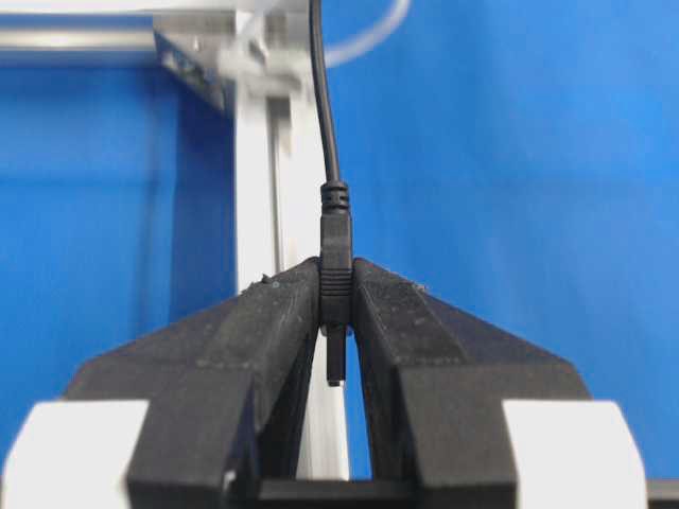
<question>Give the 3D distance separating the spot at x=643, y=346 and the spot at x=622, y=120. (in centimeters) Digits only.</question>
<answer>10.1</answer>
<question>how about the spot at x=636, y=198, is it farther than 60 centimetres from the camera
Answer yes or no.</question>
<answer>no</answer>
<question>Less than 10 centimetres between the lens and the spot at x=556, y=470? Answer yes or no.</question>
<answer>yes</answer>
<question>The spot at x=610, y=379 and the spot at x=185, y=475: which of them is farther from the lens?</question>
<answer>spot at x=610, y=379</answer>
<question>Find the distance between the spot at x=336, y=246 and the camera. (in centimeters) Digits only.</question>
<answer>15.5</answer>
